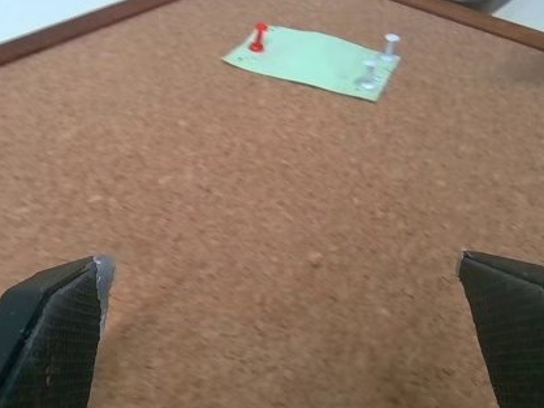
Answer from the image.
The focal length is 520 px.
the surface at (503, 143)–the surface at (59, 196) distance	0.168m.
the surface at (487, 300) depth from viewpoint	0.097m.
the surface at (439, 159)/the surface at (59, 196) farther from lens	The surface at (439, 159).
sensor-to-surface at (529, 246) distance	0.167m.
distance from camera to the surface at (264, 267)	0.153m.
Distance (the surface at (439, 159), the surface at (264, 267))	0.087m.
